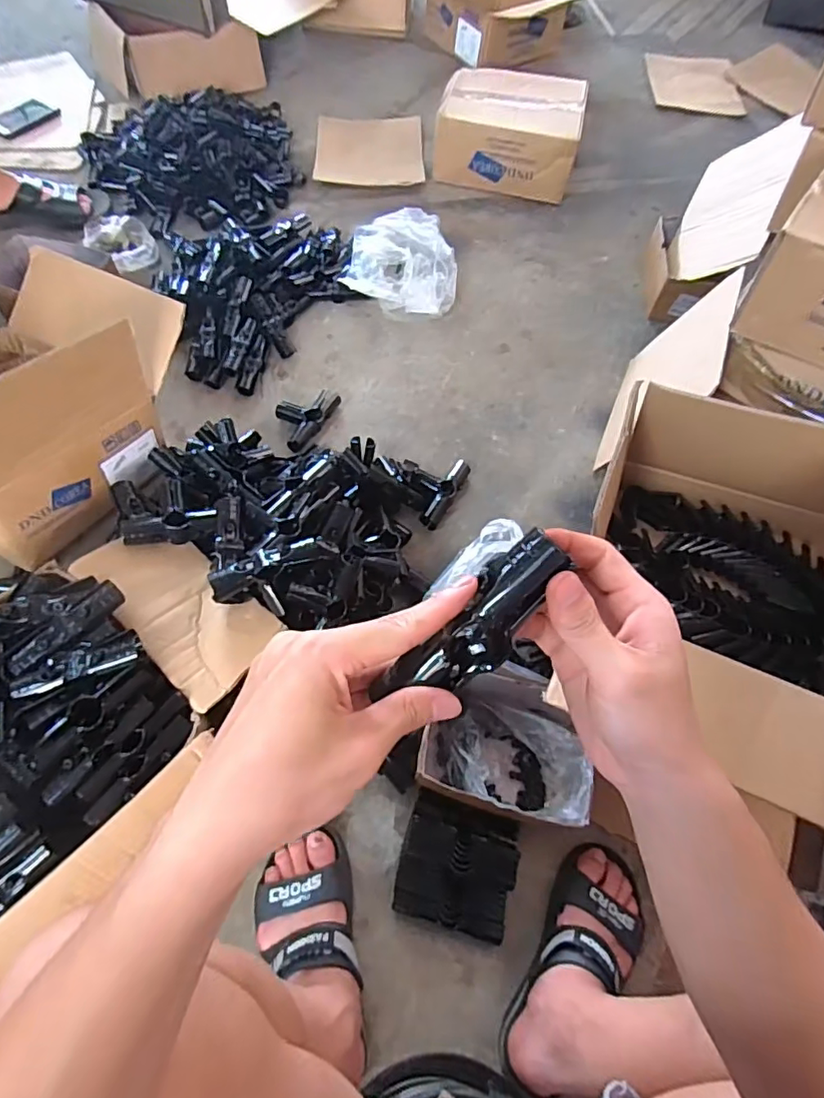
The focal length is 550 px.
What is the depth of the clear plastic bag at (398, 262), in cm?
115.9
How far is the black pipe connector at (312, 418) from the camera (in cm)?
98.4
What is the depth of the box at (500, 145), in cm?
135.9
